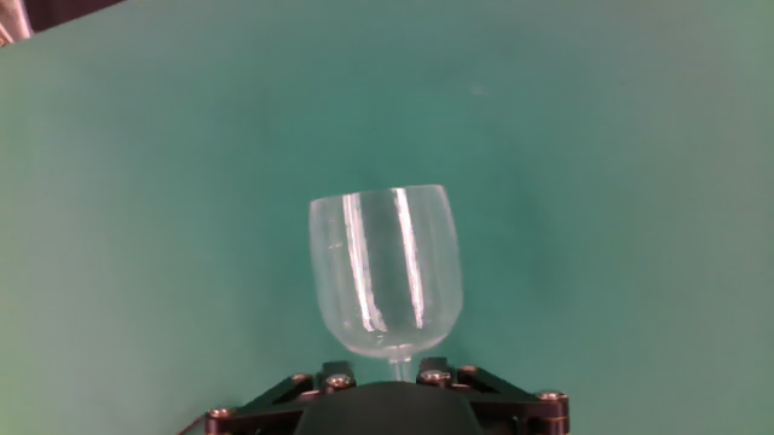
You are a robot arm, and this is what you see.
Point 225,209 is 0 centimeters above the tabletop.
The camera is 37 centimeters above the tabletop.
